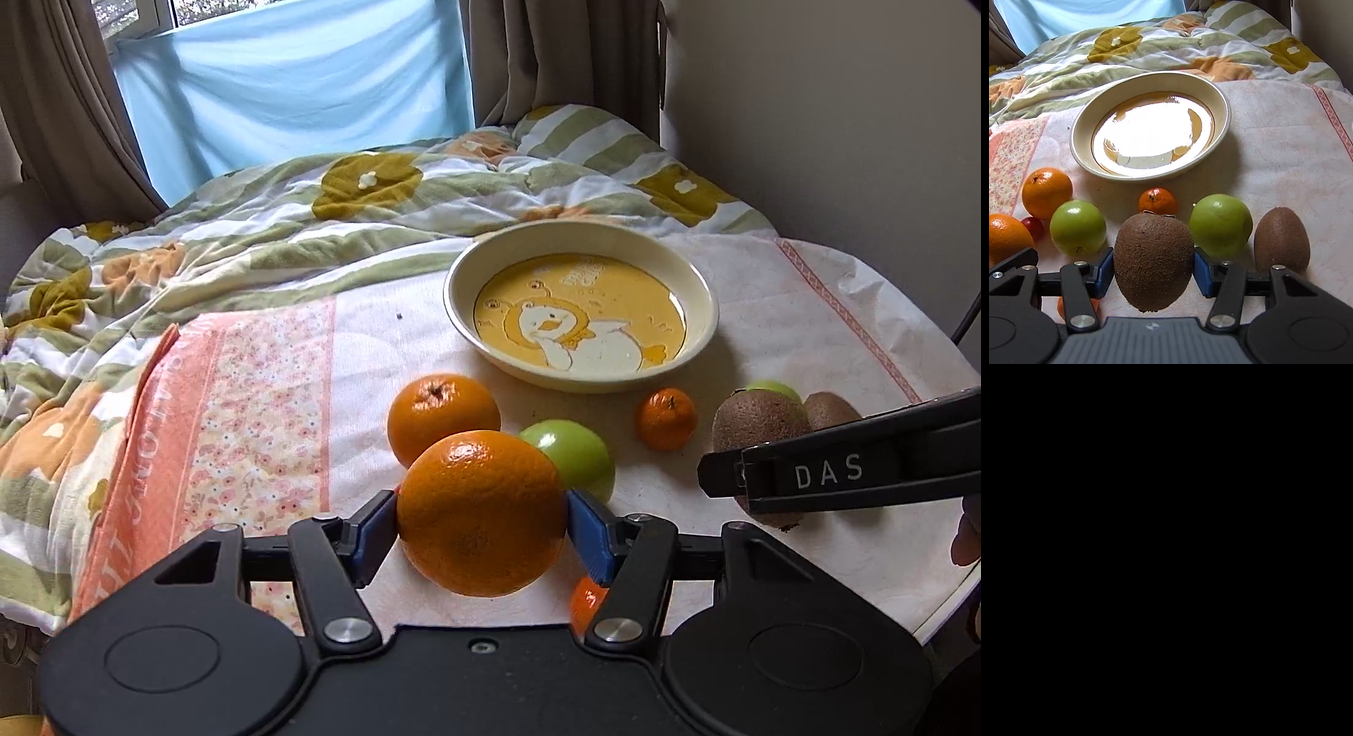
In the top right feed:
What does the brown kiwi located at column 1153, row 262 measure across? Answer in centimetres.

Best guess: 4.2 centimetres.

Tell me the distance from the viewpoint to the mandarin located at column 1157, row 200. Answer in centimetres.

About 21.5 centimetres.

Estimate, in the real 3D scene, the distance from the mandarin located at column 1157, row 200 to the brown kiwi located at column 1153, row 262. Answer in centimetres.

Close to 10.5 centimetres.

